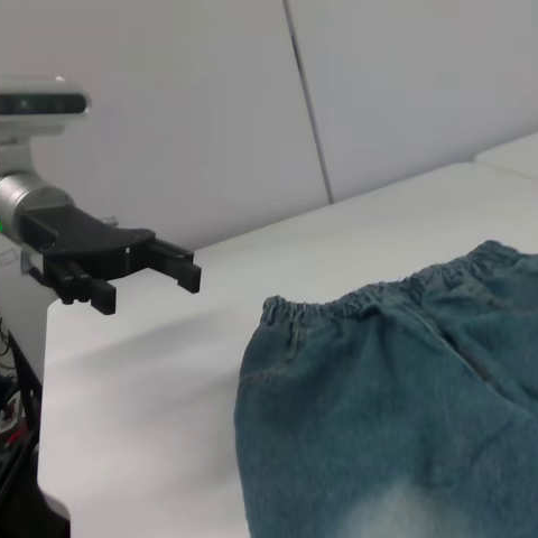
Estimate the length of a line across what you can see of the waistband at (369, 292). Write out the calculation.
Real size ≈ 22.1 cm
Edge pixels: (261, 321), (521, 253)
Size in the image = sqrt((521 - 261)^2 + (321 - 253)^2) = 269 px
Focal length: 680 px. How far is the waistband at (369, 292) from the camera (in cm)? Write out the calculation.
Depth = focal length * real size / size in the image = 680 * 22.1 / 269 = 55.9 cm
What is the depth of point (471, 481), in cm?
38.2
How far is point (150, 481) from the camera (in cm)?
46.3
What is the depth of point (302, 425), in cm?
46.3
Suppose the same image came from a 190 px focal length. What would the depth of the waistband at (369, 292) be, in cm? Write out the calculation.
Depth = focal length * real size / size in the image = 190 * 22.1 / 269 = 15.6 cm
